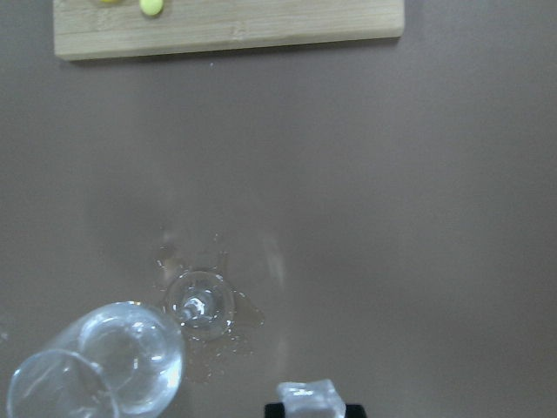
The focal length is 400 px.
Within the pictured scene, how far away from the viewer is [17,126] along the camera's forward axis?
419 millimetres

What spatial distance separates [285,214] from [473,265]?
0.17 meters

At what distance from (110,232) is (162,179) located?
7.7 centimetres

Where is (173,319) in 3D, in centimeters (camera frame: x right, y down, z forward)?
(-10.4, 11.0, 39.6)

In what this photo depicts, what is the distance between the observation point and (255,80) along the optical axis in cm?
37.7

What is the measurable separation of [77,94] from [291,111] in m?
0.22

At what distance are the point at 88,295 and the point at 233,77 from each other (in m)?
0.26

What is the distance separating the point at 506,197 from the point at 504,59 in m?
0.12

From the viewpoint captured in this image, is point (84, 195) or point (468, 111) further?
point (84, 195)

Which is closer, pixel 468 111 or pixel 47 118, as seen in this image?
pixel 468 111

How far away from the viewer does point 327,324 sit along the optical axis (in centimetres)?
37.1

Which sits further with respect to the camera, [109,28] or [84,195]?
[84,195]

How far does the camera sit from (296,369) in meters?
0.38

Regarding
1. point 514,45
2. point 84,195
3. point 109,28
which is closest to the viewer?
point 514,45

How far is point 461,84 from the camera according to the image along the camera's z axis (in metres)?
0.35

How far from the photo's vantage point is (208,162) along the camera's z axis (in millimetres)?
386

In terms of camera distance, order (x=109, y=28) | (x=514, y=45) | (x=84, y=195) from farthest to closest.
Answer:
(x=84, y=195), (x=109, y=28), (x=514, y=45)

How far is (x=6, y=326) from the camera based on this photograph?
16.85 inches

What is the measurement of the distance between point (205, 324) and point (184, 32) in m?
0.28

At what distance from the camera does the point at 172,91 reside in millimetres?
390

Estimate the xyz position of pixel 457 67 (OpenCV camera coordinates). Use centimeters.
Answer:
(15.4, -12.1, 34.8)

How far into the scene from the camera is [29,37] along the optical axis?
0.41m

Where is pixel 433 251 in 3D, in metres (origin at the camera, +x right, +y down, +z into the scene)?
(0.136, 0.038, 0.355)
